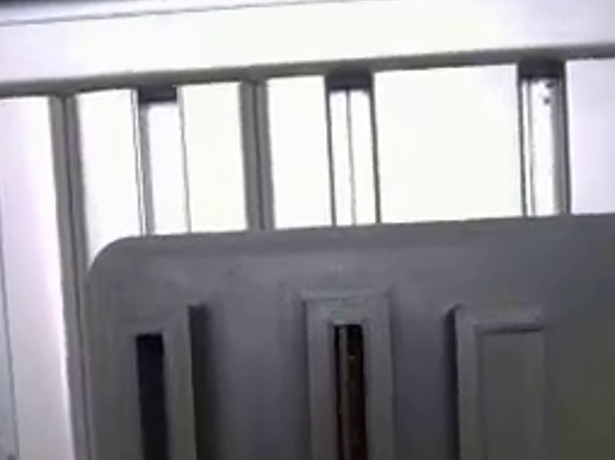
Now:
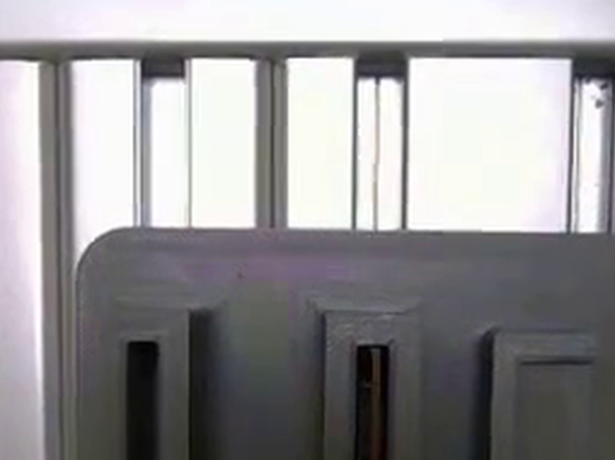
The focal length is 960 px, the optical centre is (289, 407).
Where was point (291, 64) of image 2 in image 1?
[271, 83]
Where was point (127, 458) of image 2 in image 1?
[144, 438]
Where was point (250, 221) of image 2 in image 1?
[242, 224]
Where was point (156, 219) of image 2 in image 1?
[159, 227]
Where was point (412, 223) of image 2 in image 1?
[385, 217]
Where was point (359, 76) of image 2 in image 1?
[331, 90]
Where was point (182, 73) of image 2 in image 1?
[175, 98]
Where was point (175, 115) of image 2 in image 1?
[170, 135]
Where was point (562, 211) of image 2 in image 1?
[519, 196]
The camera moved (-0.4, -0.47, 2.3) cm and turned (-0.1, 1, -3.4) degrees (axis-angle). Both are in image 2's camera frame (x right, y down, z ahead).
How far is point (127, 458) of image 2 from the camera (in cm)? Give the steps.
Match in image 1: (144, 438)
Lens distortion: small
Corrected for the turn = (144, 438) rotated by (0.1, -1, 3.4) degrees = (125, 427)
Disparity in y = 427 - 458 = -31 px
Pixels from centre = 427 - 407 = 20 px
Depth = (focal length * move down - pixels from centre * move ahead) / disparity = (960 * (-0.47) - 20 * 2.3) / (-31) = (-451.2 - 46) / (-31) = -497.2 / (-31) = 16.0 cm
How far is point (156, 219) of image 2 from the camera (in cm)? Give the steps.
Match in image 1: (159, 227)
Lens distortion: small
Corrected for the turn = (159, 227) rotated by (0.1, -1, 3.4) degrees = (153, 217)
Disparity in x = 153 - 156 = -3 px, too small to triangulate
Depth: about 17.7 cm
